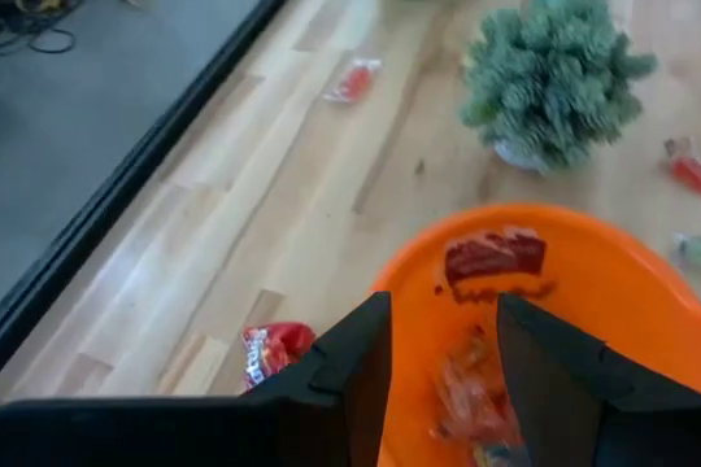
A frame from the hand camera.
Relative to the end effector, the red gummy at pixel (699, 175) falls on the right.
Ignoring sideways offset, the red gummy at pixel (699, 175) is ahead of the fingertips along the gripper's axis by 27 cm.
